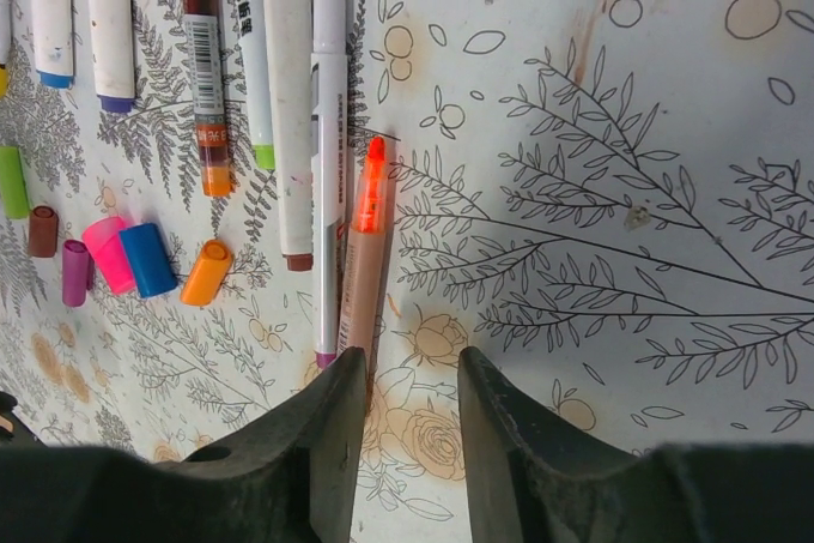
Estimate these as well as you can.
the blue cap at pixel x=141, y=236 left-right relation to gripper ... Left.
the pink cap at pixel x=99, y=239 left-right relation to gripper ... Left.
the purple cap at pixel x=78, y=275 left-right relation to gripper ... Left.
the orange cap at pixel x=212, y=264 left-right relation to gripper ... Left.
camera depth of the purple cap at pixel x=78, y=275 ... 10.5 inches.
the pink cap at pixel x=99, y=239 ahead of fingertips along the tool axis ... 3.3 inches.
